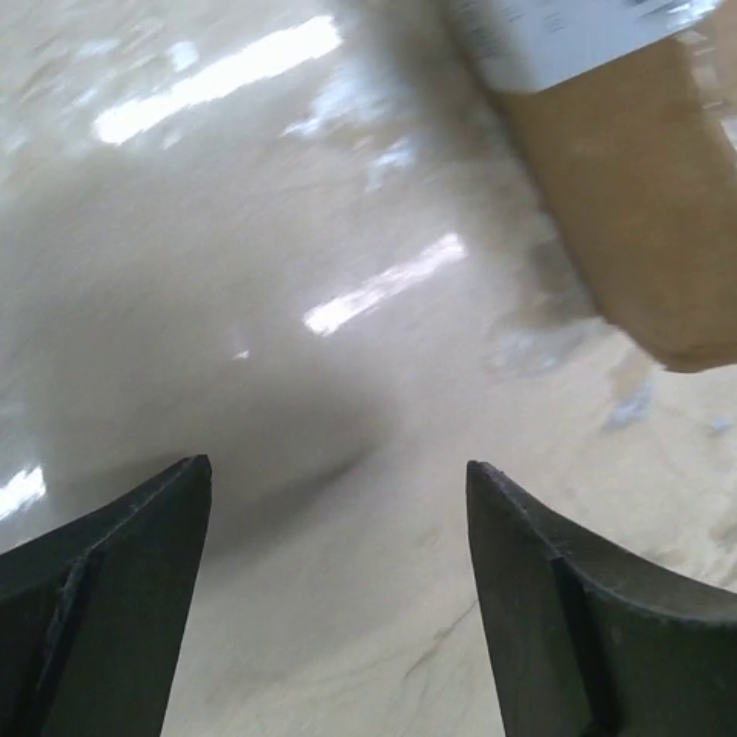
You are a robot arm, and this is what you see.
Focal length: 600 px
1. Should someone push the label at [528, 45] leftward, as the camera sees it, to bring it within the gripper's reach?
yes
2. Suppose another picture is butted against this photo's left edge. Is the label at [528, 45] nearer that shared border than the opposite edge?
no
